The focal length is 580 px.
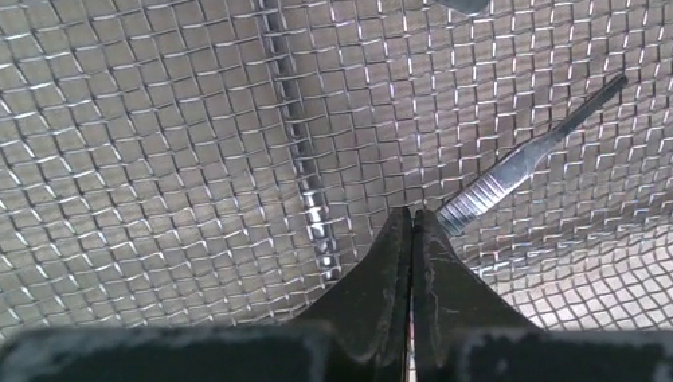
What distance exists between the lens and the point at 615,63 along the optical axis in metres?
0.140

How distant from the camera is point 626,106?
148 mm

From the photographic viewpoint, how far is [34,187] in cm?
13.5

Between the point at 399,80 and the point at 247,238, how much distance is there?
0.188ft

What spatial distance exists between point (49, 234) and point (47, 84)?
0.039 metres

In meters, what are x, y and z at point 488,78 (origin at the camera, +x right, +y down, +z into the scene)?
(0.037, -0.027, 0.136)

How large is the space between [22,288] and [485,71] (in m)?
0.123

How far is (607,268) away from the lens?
182 millimetres

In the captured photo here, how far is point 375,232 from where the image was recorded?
0.159 m

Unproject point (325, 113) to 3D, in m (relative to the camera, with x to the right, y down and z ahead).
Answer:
(-0.002, -0.018, 0.135)

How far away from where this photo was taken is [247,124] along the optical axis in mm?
134

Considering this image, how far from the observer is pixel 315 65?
128 mm

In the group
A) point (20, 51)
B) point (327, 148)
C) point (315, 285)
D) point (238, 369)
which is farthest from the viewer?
point (315, 285)

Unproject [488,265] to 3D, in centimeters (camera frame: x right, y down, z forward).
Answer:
(4.7, 2.3, 17.5)

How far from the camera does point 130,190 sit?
139mm

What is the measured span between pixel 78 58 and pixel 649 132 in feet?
0.475

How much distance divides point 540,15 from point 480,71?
0.064 ft

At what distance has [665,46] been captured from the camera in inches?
5.47

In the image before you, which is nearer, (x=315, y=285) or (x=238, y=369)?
(x=238, y=369)

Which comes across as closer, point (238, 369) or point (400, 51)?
point (238, 369)

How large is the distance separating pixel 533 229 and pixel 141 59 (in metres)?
0.115

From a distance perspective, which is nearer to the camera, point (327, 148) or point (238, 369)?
point (238, 369)

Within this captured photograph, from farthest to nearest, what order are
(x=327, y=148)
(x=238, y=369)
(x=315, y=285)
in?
1. (x=315, y=285)
2. (x=327, y=148)
3. (x=238, y=369)
